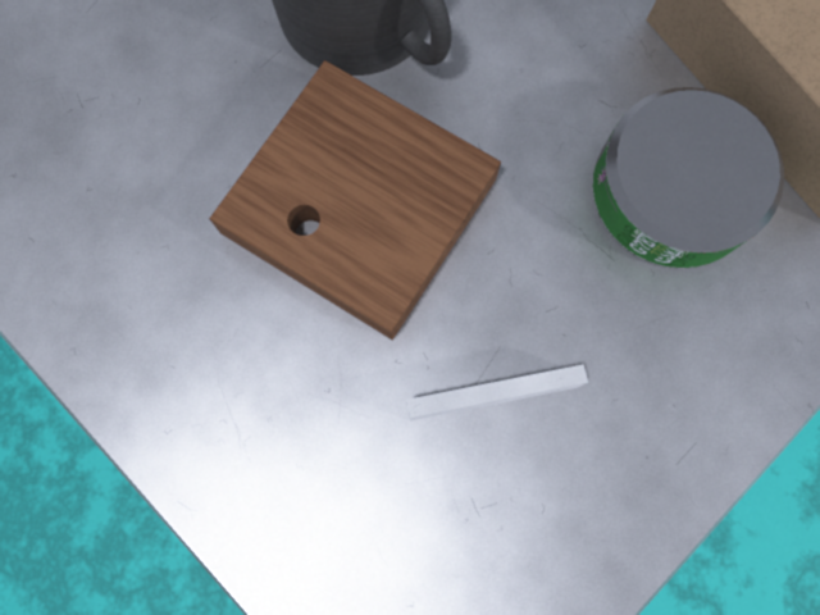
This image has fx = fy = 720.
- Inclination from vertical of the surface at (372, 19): 1 deg
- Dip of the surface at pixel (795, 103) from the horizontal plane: 90 deg
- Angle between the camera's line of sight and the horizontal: 77 deg
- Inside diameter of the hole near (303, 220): 1.6 cm
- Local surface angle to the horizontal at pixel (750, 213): 0 deg
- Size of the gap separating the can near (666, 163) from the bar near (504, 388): 6.7 cm
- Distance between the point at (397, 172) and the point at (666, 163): 12.8 cm
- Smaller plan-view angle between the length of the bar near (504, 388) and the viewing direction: 79 deg
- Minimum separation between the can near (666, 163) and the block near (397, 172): 4.9 cm
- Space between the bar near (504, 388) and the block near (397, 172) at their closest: 3.2 cm
